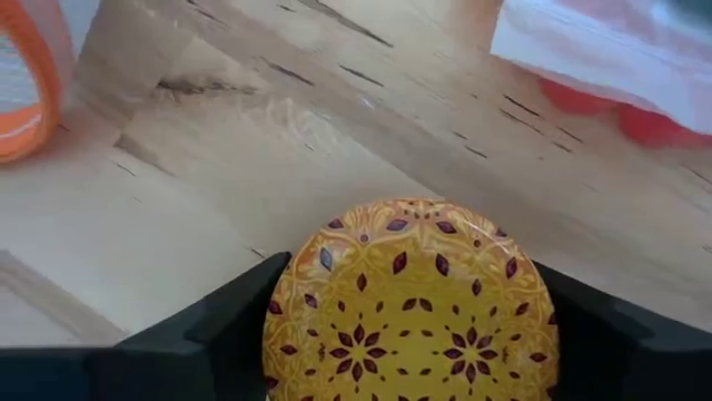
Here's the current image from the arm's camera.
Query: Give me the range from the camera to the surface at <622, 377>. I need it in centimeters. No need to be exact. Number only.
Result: 6
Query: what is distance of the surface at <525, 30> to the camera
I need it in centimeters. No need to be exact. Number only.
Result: 8
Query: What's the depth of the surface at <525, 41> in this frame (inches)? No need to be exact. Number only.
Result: 3
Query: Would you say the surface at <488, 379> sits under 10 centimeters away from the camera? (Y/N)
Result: Y
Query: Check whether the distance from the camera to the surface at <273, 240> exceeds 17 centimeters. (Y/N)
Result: N
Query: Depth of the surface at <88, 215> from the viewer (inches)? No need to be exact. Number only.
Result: 4
